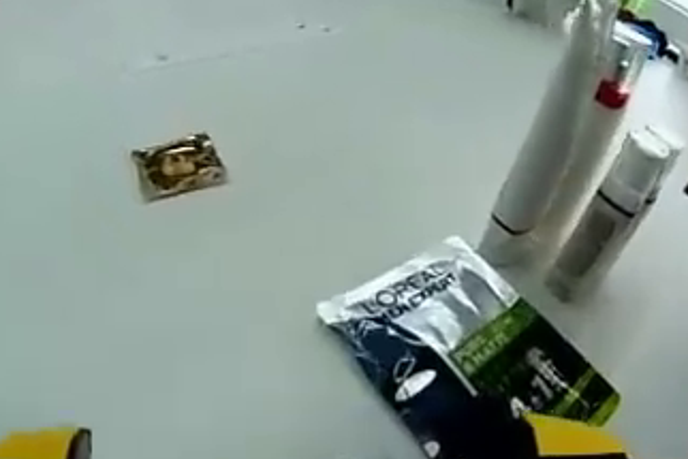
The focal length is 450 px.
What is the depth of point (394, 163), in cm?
35.7
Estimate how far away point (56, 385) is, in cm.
19.9
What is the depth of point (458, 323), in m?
0.241
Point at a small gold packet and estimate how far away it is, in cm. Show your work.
Position in the image: (178, 167)
Edges: (140, 177), (219, 156)
Span in pixels = √((219 − 140)² + (177 − 156)²) = 82 px
Actual span ≈ 6.3 cm
Depth = focal length × actual span ÷ span in pixels = 450 × 6.3 ÷ 82 = 34.6 cm
